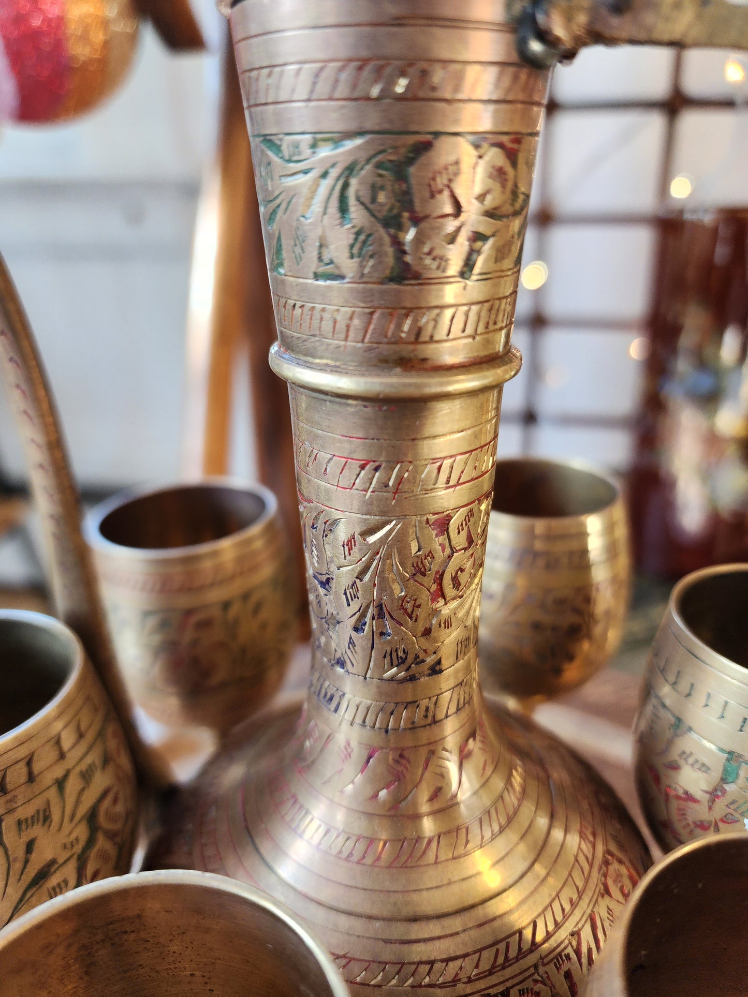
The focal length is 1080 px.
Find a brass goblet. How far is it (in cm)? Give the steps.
Pixel: (195, 598)
Edge pixels: (174, 487), (221, 732)
Size in the image = sqrt((221 - 174)**2 + (732 - 487)**2) = 249 px
Physical size ~ 5.4 cm
Depth = focal length * physical size / size in the image = 1080 * 5.4 / 249 = 23.4 cm
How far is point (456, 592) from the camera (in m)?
0.17
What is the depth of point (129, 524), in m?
0.26
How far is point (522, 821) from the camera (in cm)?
18.6
